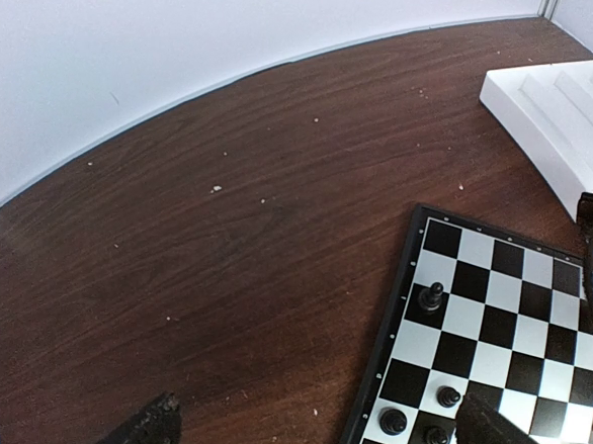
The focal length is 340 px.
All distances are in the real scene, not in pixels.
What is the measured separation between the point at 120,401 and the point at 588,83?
0.759 m

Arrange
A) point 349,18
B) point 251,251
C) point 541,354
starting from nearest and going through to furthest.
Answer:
point 541,354, point 251,251, point 349,18

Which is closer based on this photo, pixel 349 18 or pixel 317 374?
pixel 317 374

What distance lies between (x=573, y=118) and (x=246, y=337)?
494 mm

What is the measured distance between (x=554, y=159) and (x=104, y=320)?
19.34 inches

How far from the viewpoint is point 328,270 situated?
291 mm

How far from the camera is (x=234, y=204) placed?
339mm

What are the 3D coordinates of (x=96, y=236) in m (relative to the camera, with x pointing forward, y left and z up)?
(0.345, 0.229, -0.013)

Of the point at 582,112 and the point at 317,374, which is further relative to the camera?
the point at 582,112

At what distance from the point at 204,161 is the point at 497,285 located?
0.324 m

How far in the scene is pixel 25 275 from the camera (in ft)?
1.095

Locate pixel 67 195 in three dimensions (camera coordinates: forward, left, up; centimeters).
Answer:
(38.8, 30.8, 3.9)

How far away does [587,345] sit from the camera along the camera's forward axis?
0.665 ft

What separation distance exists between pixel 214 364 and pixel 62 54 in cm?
41.3

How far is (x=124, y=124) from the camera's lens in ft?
1.449

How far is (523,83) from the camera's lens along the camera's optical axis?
37.4cm

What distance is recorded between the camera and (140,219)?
0.347m

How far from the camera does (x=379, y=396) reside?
0.217 m

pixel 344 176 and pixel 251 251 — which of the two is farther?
pixel 344 176

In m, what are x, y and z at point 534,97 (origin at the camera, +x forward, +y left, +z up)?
(0.370, -0.325, 0.178)

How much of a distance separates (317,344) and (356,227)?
0.112m

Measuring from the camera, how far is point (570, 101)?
1.204ft

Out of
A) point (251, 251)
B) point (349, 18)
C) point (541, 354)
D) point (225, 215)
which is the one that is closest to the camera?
point (541, 354)
